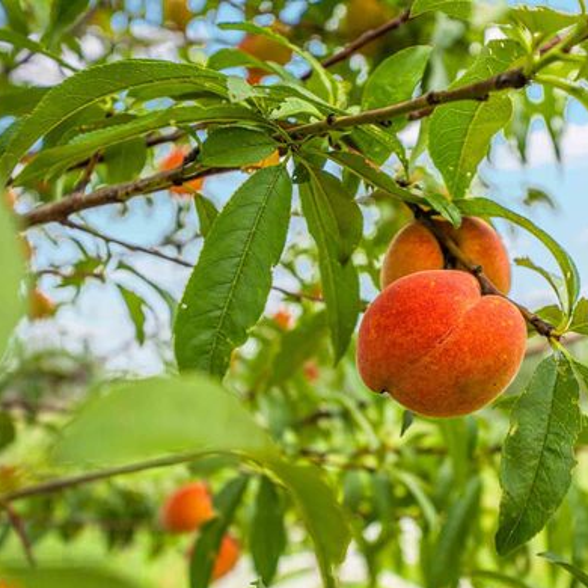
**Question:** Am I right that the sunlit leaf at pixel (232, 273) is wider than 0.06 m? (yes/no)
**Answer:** No

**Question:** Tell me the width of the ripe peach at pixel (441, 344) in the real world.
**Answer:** 0.06 m

